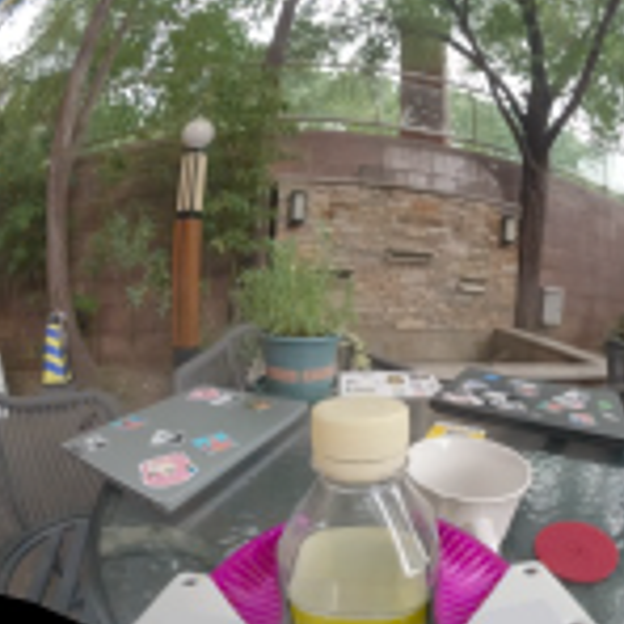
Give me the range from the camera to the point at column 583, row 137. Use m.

3.22

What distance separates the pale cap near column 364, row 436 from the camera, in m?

0.09

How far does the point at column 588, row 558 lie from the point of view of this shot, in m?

0.18

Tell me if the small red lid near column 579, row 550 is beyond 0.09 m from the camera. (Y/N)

Y

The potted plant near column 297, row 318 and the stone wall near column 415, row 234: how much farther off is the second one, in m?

2.78

